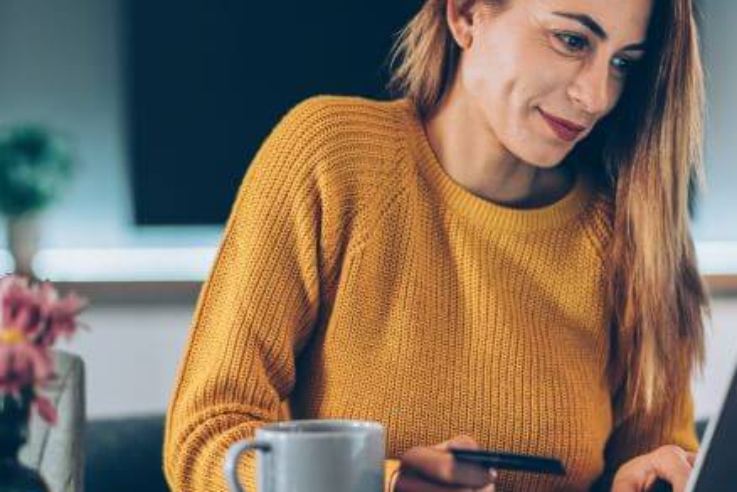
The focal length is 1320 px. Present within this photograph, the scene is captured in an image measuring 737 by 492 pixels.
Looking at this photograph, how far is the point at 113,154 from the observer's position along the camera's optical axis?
354 cm

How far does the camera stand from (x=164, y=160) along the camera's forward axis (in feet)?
11.1

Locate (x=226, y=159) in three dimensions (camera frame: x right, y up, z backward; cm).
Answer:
(-36, 22, -336)

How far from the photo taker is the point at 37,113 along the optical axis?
3.55m

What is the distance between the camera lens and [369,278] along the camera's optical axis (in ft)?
4.35

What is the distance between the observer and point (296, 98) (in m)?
3.36

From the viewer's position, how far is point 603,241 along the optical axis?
145 cm

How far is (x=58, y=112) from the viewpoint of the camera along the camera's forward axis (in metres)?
3.54

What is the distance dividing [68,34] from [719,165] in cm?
175

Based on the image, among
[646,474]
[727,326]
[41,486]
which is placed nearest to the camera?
[41,486]

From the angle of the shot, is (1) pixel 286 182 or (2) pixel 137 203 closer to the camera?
(1) pixel 286 182

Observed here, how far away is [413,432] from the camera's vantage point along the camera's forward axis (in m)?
1.29

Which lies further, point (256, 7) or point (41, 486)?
point (256, 7)

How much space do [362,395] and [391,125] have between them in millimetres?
304

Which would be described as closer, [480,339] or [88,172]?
[480,339]

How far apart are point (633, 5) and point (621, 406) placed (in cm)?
43

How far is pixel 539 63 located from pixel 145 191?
2.15 metres

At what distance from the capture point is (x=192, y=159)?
11.0ft

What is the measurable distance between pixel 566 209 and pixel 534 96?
15 centimetres

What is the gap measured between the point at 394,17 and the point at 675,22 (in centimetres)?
203

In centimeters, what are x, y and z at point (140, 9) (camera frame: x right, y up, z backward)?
(-58, 60, -337)

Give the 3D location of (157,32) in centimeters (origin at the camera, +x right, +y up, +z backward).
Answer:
(-54, 54, -337)

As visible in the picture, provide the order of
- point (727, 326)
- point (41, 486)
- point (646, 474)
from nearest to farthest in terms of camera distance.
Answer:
point (41, 486), point (646, 474), point (727, 326)
